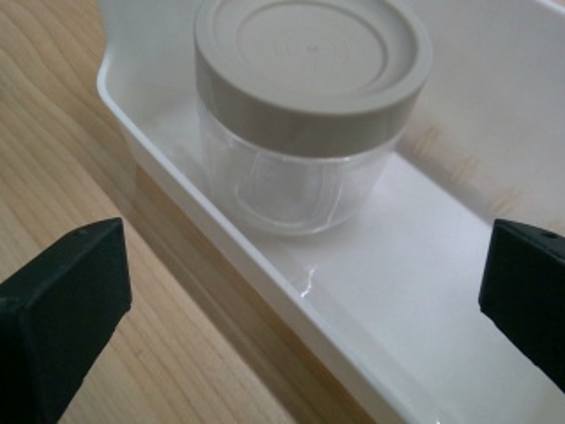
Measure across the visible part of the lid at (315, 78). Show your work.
True size ~ 6.9 cm
Edges: (198, 78), (424, 78)
Size in pixels = 424 - 198 = 226 px
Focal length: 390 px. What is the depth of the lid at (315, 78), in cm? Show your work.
Depth = focal length * true size / size in pixels = 390 * 6.9 / 226 = 11.9 cm
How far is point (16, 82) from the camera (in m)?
0.229
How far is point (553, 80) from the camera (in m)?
0.158
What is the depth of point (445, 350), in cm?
16.2
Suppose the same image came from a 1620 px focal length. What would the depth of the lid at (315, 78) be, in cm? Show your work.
Depth = focal length * true size / size in pixels = 1620 * 6.9 / 226 = 49.5 cm
